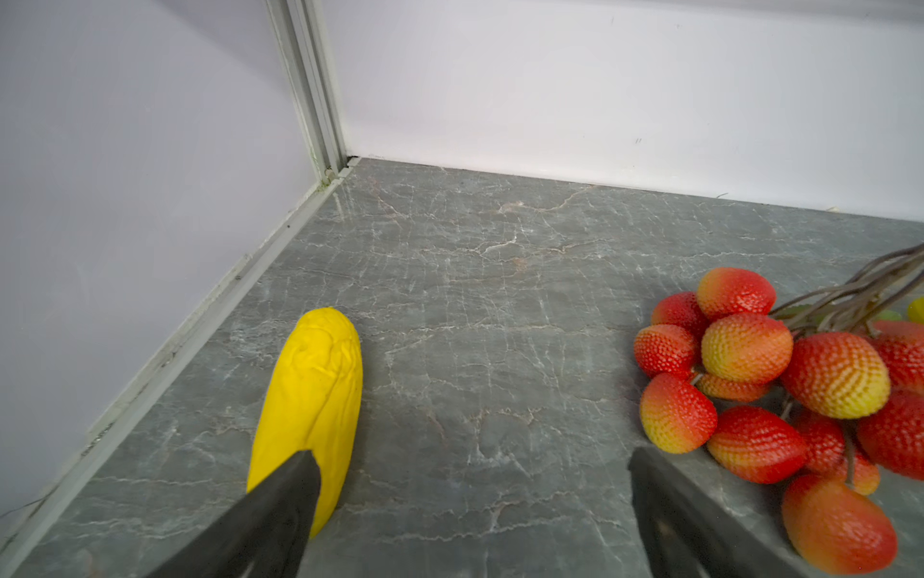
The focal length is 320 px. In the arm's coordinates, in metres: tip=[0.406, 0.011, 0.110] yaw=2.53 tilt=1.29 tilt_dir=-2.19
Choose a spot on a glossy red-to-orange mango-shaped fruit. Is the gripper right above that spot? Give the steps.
Glossy red-to-orange mango-shaped fruit: at (839, 528)
Spot straight below the gripper: (458, 550)
Error right in the picture ≈ 0.176 m
Error up in the picture ≈ 0.001 m
Picture right, in the arm's axes = (cos(yaw), sin(yaw)) = (cos(2.53), sin(2.53)) = (-0.819, 0.574)
Picture up, in the arm's axes = (-sin(yaw), cos(yaw)) = (-0.574, -0.819)
Move = error right × picture right + error up × picture up = 0.176 × (-0.819, 0.574) + 0.001 × (-0.574, -0.819) = (-0.145, 0.100) m
Goal = tip + move = (0.406, 0.011) + (-0.145, 0.100) = (0.261, 0.111) m
Distance to move = √((-0.145)² + 0.100²) = 0.176 m
Lined up (within 0.02 m)? 0.176 ≥ 0.02, so no
